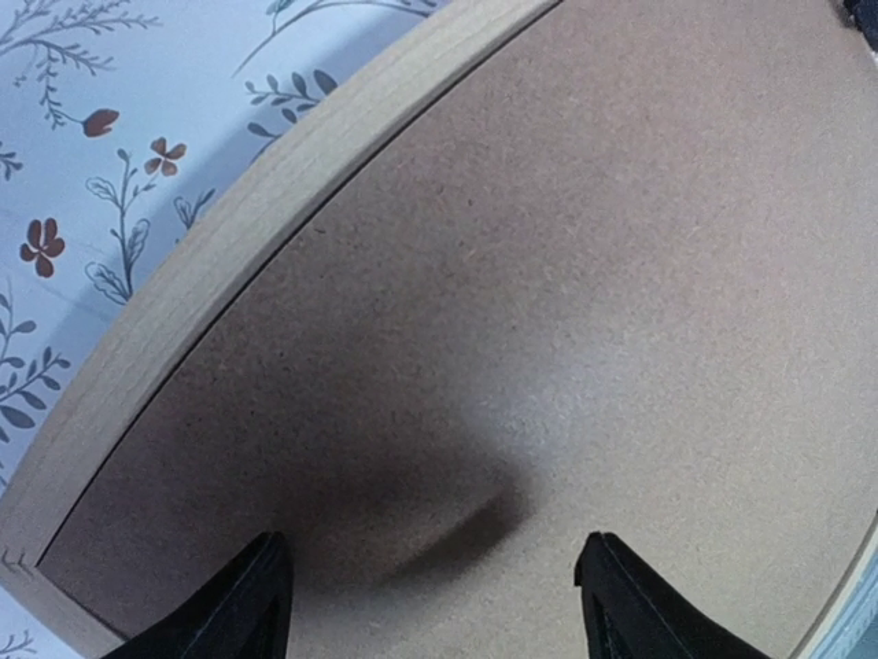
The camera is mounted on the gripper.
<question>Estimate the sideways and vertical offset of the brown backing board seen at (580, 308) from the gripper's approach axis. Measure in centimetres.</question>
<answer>You'd move 3.5 centimetres to the right and 4.3 centimetres up.</answer>
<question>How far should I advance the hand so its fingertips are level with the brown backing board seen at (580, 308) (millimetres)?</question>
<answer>39 millimetres forward.</answer>
